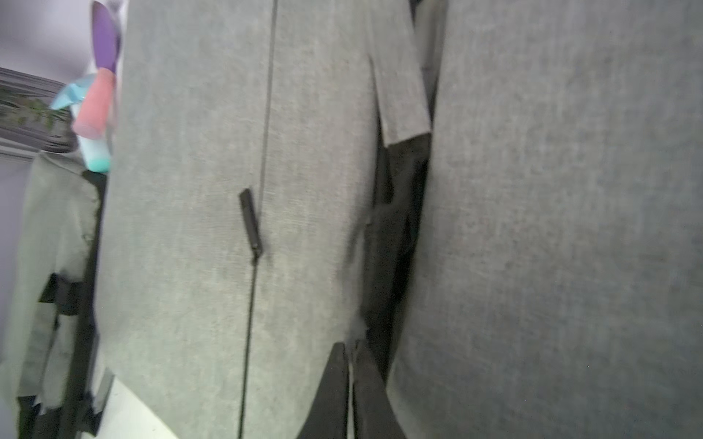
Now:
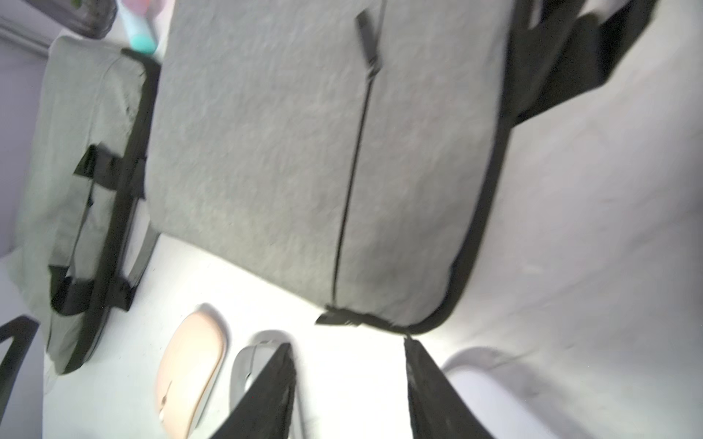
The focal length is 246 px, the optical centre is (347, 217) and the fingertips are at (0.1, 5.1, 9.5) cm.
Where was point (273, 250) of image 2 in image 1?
[188, 429]
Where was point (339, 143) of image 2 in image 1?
[234, 327]
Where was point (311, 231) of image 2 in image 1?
[215, 419]
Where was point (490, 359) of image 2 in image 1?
out of view
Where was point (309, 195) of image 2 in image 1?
[212, 378]
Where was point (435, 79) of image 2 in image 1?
[309, 272]
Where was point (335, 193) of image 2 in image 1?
[233, 382]
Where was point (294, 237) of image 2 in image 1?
[203, 422]
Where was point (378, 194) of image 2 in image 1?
[269, 394]
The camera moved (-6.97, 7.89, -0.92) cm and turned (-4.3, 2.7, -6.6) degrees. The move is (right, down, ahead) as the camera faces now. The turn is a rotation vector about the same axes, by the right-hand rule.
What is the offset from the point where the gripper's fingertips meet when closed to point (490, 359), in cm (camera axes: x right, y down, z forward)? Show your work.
Match in image 1: out of view, so can't triangulate
Depth ≈ 13.3 cm
Right of the camera ≈ 7.7 cm
Down from the camera ≈ 7.2 cm
Offset = (right, down, depth) - fingertips = (7.7, 7.2, 13.3) - (0.1, 5.1, 9.5) = (7.6, 2.1, 3.8) cm
Is that point where the fingertips would close? no
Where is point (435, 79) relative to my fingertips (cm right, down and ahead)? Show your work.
Match in image 1: (309, 272)
Lens distortion: small
Without the rotation = (309, 272) rotated by (4.3, -2.7, 6.6) degrees = (293, 248)
Shift in y = 248 - 79 = 169 px
Pixels from centre = 248 - 217 = 31 px
Depth = (focal length × move down - pixels from centre × move ahead) / shift = (246 × 7.89 - 31 × (-0.92)) / 169 = (1940.94 - (-28.52)) / 169 = 1969.46 / 169 = 11.7 cm
Right of the camera ≈ 4.2 cm
Down from the camera ≈ -6.1 cm
Offset = (right, down, depth) - fingertips = (4.2, -6.1, 11.7) - (0.1, 5.1, 9.5) = (4.1, -11.2, 2.2) cm
Is that point where the fingertips would close? no
